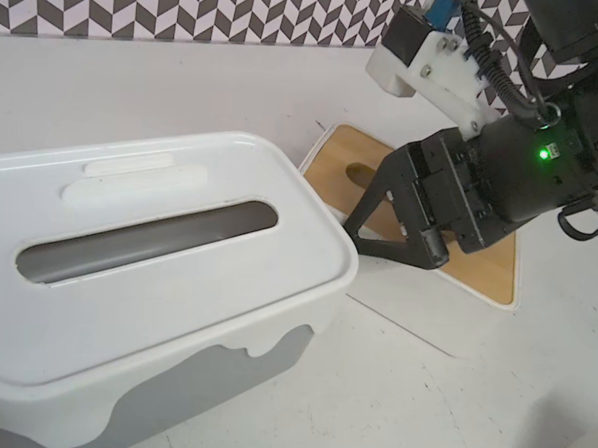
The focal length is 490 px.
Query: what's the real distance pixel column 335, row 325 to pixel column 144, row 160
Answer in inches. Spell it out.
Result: Seven inches
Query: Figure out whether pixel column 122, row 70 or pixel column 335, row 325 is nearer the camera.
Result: Pixel column 335, row 325
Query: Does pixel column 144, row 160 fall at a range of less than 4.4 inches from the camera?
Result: No
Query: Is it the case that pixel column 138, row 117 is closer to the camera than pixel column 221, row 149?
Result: No
